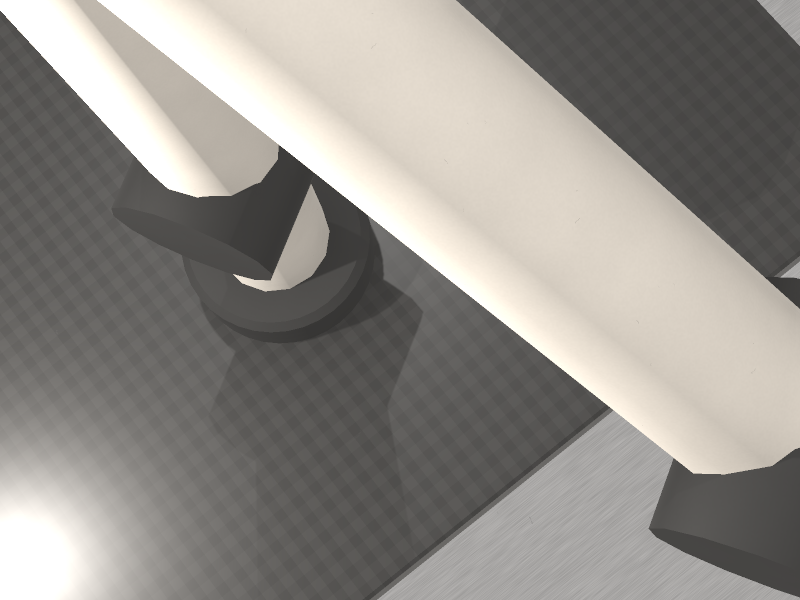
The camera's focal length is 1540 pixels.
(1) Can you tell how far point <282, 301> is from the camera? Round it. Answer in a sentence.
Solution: That's 75 centimetres.
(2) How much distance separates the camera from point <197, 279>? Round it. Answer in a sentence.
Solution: Its depth is about 75 centimetres.
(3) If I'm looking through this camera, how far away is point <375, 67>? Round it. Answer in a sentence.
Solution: It's about 35 centimetres away.
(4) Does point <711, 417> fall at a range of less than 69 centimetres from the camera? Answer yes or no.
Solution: Yes
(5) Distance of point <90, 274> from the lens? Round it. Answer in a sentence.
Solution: It's roughly 80 centimetres from the lens.
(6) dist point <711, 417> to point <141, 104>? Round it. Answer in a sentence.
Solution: That's roughly 22 centimetres.
